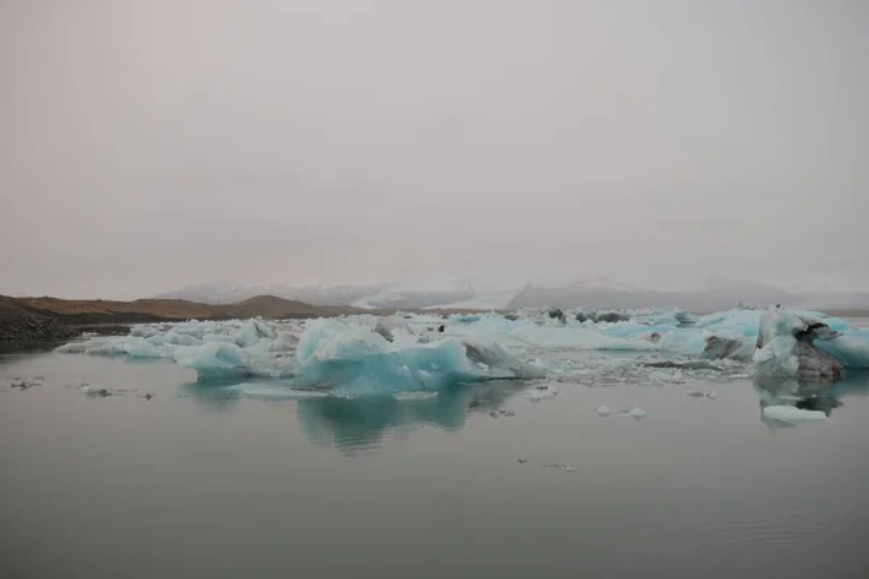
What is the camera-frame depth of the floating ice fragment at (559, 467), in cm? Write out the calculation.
Opposite edges: (543, 466), (576, 469)
Actual size parallel to the image plane ≈ 31.5 cm
Apparent size = √((576 − 543)² + (469 − 466)²) = 33 px
Focal length ≈ 590 px
Depth = focal length × actual size / apparent size = 590 × 31.5 / 33 = 563.2 cm
